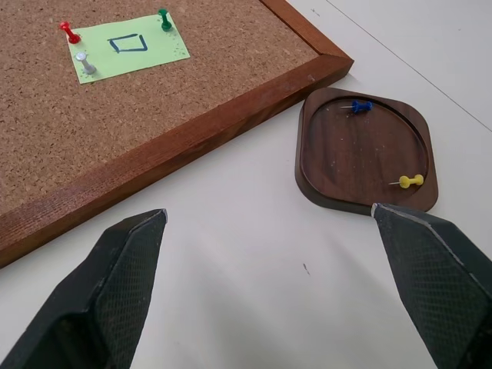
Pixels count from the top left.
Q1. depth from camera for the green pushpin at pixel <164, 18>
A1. 8.4 in

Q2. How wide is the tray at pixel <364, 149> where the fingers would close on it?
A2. 3.6 in

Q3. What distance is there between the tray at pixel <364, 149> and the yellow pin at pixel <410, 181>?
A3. 1.3 in

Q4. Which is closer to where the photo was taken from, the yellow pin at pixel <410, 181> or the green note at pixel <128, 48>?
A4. the yellow pin

